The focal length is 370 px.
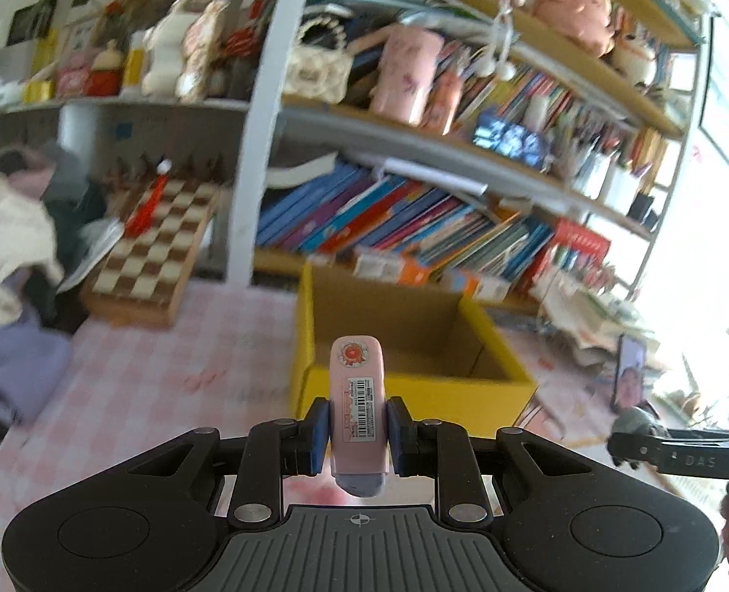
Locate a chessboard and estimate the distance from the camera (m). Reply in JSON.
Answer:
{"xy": [154, 259], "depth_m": 0.462}

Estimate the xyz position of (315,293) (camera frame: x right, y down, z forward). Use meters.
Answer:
(-0.065, -0.004, 0.486)

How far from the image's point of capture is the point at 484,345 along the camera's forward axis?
0.449 metres

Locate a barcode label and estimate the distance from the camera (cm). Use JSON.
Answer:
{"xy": [358, 406], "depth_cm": 14.1}

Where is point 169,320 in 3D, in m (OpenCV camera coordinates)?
(-0.260, 0.030, 0.439)

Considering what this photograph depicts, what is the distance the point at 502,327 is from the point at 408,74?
1.727 feet

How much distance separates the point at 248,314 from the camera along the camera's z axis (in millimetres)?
539

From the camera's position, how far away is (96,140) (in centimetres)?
60.4

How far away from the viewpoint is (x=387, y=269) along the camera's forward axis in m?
0.683

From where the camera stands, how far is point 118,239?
457mm

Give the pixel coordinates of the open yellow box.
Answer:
(410, 401)

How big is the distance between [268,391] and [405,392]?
0.593 feet

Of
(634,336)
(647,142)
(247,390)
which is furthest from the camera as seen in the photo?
(647,142)

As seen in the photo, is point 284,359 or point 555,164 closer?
point 284,359

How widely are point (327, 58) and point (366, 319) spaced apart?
413 mm

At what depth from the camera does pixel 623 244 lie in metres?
0.819

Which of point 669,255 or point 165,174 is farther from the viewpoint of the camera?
point 669,255

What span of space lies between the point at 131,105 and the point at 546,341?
111.4cm

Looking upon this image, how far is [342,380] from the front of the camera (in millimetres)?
148

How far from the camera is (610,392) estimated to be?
1.971 feet
